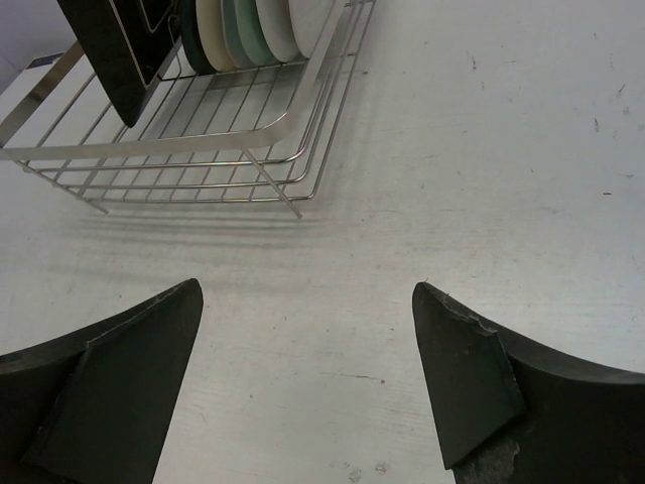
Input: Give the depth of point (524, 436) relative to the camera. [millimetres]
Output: 71 mm
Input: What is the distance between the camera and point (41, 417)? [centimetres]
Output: 6.4 cm
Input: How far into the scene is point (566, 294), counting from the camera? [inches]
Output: 9.6 in
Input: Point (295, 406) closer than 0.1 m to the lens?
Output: no
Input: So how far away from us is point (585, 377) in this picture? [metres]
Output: 0.064 m
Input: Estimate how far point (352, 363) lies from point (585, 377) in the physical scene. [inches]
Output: 8.1 in
